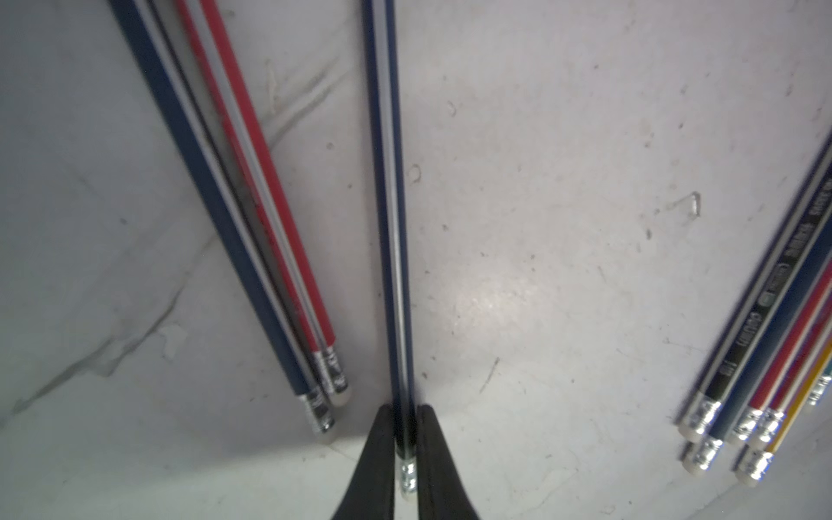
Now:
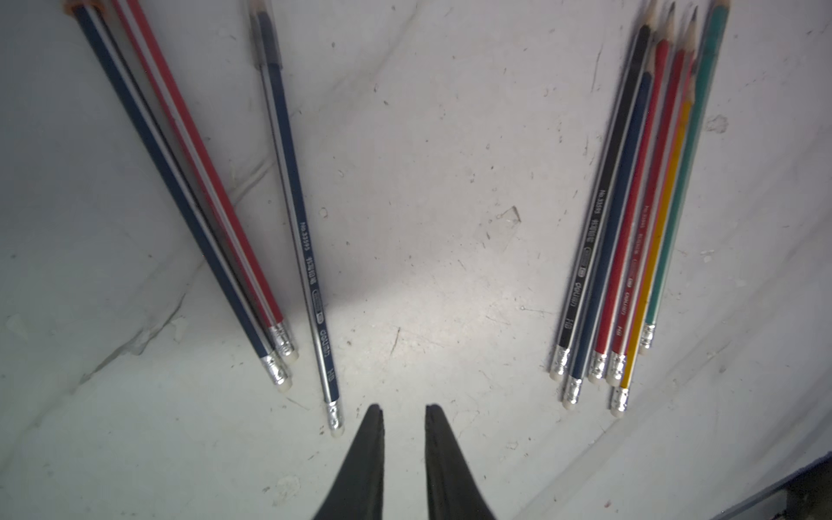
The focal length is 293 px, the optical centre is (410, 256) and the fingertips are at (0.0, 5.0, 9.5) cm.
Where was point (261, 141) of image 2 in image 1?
[327, 31]
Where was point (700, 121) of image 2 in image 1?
out of view
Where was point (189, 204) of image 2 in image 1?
[193, 133]
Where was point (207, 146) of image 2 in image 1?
[230, 30]
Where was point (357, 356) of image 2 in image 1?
[433, 393]
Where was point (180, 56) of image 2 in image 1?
out of view
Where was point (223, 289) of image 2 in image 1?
[245, 287]
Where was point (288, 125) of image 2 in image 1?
out of view
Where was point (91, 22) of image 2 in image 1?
out of view
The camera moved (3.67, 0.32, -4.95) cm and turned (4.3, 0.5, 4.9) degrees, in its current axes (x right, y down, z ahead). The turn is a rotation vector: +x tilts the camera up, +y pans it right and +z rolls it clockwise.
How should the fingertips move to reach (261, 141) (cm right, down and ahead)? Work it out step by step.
Same point in image 1: (327, 31)
Lens distortion: small
Without the rotation = (327, 31) rotated by (-4.3, -0.5, -4.9) degrees = (311, 71)
Disparity in y = 71 - 141 = -70 px
Pixels from centre = 71 - 256 = -185 px
Depth = (focal length · move down - pixels from centre · move ahead) / disparity = (293 · 0.32 - (-185) · (-4.95)) / (-70) = (93.76 - 915.75) / (-70) = -821.99 / (-70) = 11.7 cm
Right of the camera ≈ -6.0 cm
Down from the camera ≈ -4.3 cm
From the fingertips = (right, down, depth) - fingertips = (-6.0, -4.3, 11.7) - (0.0, 5.0, 9.5) = (-6.0, -9.3, 2.2) cm
Would the fingertips close on that exact spot? no
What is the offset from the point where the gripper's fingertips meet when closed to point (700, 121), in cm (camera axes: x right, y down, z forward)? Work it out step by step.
Same point in image 1: out of view, so can't triangulate
Depth by eye ≈ 15.1 cm
Right of the camera ≈ 15.0 cm
Down from the camera ≈ -6.6 cm
From the fingertips = (right, down, depth) - fingertips = (15.0, -6.6, 15.1) - (0.0, 5.0, 9.5) = (15.0, -11.6, 5.6) cm
Would the fingertips close on that exact spot? no
